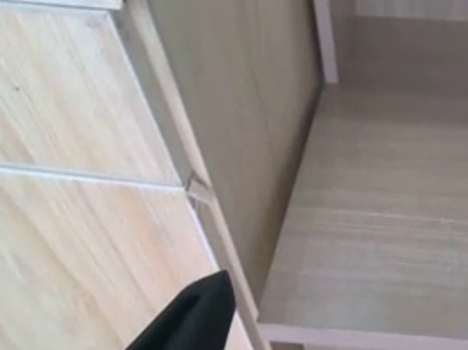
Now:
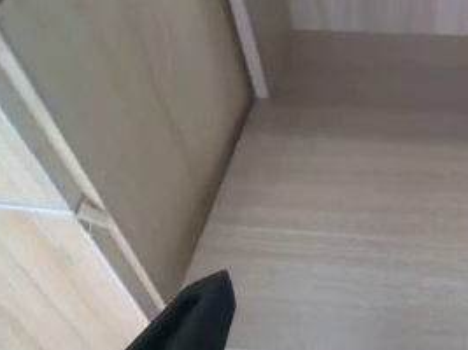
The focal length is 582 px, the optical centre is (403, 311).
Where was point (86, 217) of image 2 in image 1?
[194, 195]
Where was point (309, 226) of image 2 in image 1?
[392, 209]
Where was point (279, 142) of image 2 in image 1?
[353, 127]
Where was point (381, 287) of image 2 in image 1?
out of view
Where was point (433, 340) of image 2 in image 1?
out of view
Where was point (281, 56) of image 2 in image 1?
[347, 42]
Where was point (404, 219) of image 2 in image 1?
out of view
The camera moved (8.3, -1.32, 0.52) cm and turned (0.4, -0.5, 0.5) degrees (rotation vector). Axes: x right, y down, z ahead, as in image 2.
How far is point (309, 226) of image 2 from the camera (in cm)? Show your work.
Match in image 1: (392, 209)
Lens distortion: small
With the camera's turn undone = (392, 209) rotated by (-0.4, 0.5, -0.5) degrees = (396, 213)
Parallax in x = 396 - 309 = 87 px
Pixels from centre = 396 - 403 = -7 px
Depth = (focal length × move right - pixels from centre × move ahead) / parallax = (582 × 8.3 - (-7) × 0.52) / 87 = (4830.6 - (-3.64)) / 87 = 4834.24 / 87 = 55.6 cm
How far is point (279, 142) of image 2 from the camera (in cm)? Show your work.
Match in image 1: (353, 127)
Lens distortion: small
With the camera's turn undone = (353, 127) rotated by (-0.4, 0.5, -0.5) degrees = (357, 132)
Parallax in x = 357 - 279 = 78 px
Pixels from centre = 357 - 403 = -46 px
Depth = (focal length × move right - pixels from centre × move ahead) / parallax = (582 × 8.3 - (-46) × 0.52) / 78 = (4830.6 - (-23.92)) / 78 = 4854.52 / 78 = 62.2 cm
